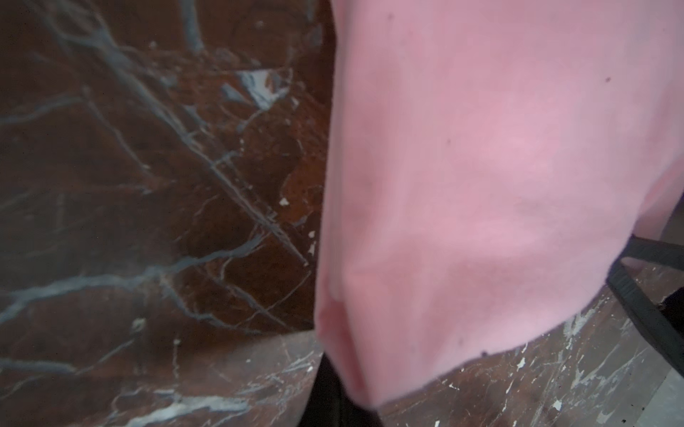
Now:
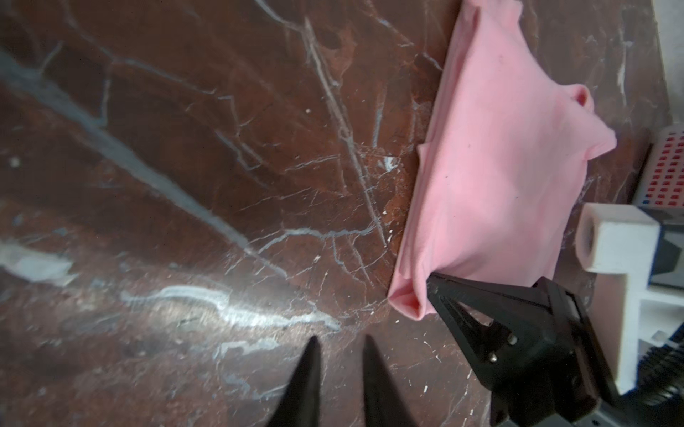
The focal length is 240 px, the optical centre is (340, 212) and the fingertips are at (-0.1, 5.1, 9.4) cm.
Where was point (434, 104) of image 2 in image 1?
out of view
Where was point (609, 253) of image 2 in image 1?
out of view
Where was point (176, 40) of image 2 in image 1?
out of view
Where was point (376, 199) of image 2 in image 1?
[250, 180]
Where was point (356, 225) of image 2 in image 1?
[215, 243]
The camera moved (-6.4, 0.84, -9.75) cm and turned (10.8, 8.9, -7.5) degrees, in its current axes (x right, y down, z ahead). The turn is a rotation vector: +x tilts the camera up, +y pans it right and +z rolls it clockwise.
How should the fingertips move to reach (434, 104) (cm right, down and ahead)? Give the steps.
In image 1: out of view, so can't triangulate
Estimated depth ≈ 17.6 cm
Right of the camera ≈ 6.9 cm
Down from the camera ≈ -7.5 cm
Offset = (right, down, depth) - fingertips = (6.9, -7.5, 17.6) - (-0.1, 5.1, 9.4) = (7.0, -12.6, 8.2) cm
Between the fingers? no
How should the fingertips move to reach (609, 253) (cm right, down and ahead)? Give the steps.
In image 1: out of view, so can't triangulate
Estimated depth ≈ 12.6 cm
Right of the camera ≈ 14.1 cm
Down from the camera ≈ 2.0 cm
Offset = (right, down, depth) - fingertips = (14.1, 2.0, 12.6) - (-0.1, 5.1, 9.4) = (14.2, -3.1, 3.2) cm
Between the fingers? no
